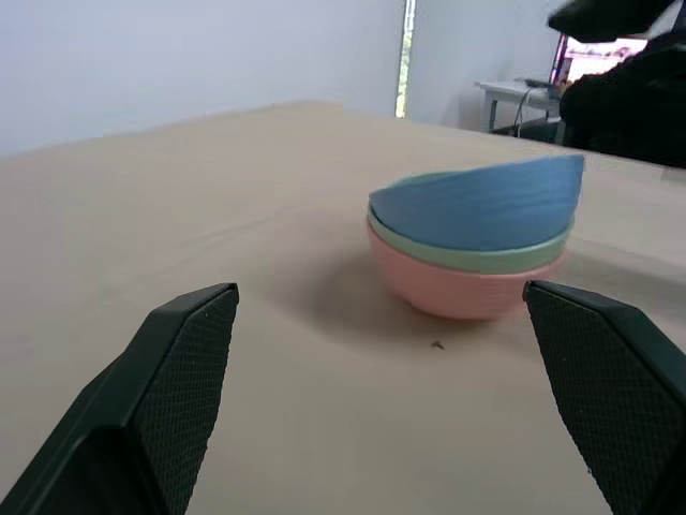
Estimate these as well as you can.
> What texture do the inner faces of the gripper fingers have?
They have a fine, grid-like texture.
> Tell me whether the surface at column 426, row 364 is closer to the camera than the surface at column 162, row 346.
No.
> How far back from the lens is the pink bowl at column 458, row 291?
25.2 centimeters.
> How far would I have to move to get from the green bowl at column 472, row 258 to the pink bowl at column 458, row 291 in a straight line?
2.4 centimeters.
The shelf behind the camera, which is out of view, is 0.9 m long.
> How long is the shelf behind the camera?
The shelf behind the camera is 0.9 m long.
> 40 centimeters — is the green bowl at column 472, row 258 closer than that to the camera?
Yes.
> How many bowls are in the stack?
Three bowls
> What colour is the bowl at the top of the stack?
The top bowl is blue.
